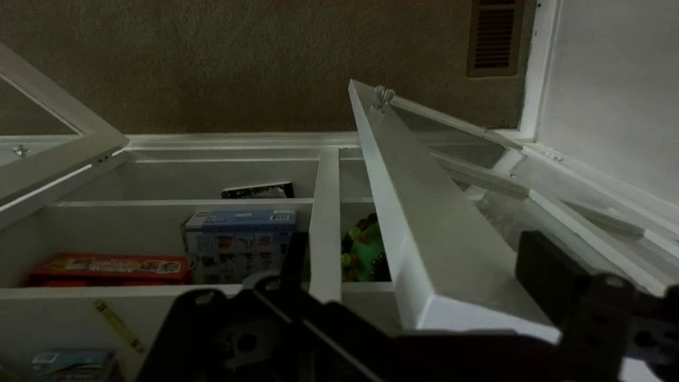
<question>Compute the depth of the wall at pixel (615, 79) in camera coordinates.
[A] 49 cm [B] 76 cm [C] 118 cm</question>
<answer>[B]</answer>
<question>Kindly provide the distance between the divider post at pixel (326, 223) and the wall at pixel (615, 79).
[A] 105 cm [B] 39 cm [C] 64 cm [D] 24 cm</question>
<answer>[C]</answer>
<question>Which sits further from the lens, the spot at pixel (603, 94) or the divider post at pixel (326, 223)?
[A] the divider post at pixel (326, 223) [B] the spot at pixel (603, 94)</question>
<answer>[B]</answer>
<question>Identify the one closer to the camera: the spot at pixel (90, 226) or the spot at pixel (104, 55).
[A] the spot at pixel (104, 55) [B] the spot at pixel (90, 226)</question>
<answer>[B]</answer>
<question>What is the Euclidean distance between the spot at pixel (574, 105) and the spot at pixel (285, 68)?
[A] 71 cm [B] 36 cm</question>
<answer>[A]</answer>
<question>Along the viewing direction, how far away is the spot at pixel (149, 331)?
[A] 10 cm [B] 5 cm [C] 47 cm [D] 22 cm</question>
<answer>[C]</answer>
